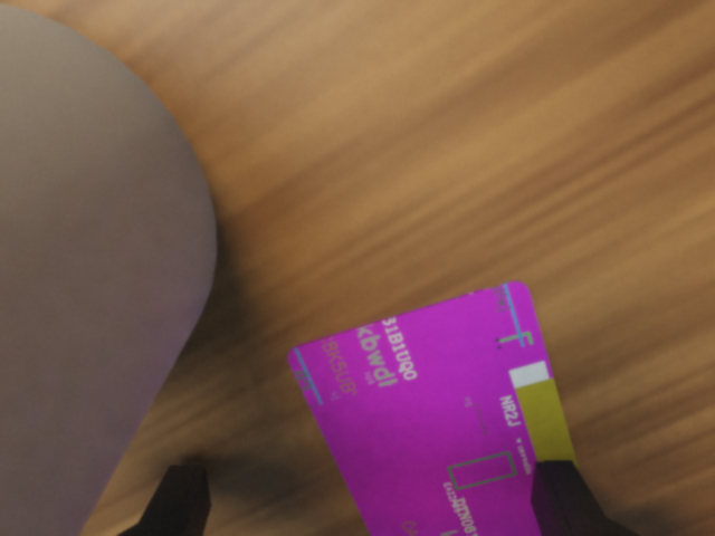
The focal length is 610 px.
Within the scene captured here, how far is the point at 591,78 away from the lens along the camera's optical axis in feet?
0.364

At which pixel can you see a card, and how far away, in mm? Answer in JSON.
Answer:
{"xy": [440, 414], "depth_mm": 141}

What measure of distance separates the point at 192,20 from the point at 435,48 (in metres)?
0.043

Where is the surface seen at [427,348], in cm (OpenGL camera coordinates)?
(1.5, -1.8, -13.4)

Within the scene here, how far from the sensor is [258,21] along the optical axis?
109mm

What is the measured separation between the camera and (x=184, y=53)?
111 millimetres

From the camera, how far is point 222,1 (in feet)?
0.353

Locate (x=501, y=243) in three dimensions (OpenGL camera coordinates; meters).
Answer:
(0.029, 0.005, -0.124)

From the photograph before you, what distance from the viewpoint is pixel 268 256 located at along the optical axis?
0.416 feet

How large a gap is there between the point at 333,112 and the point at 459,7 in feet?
0.094

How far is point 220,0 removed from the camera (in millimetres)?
107

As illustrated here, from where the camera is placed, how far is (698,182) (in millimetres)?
118

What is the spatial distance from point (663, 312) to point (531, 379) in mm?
31

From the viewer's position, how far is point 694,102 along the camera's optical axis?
0.368ft
